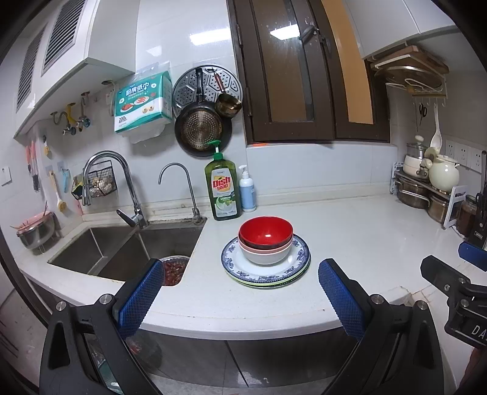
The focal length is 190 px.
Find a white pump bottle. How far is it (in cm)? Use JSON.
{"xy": [247, 190], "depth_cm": 67.1}
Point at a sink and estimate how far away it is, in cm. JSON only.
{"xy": [128, 243], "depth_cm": 63.1}
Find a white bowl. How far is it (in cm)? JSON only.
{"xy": [264, 257], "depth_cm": 36.9}
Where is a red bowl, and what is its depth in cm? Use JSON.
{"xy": [265, 231], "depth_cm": 43.8}
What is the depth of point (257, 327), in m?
0.271
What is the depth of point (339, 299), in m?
0.078
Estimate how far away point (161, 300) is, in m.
0.340
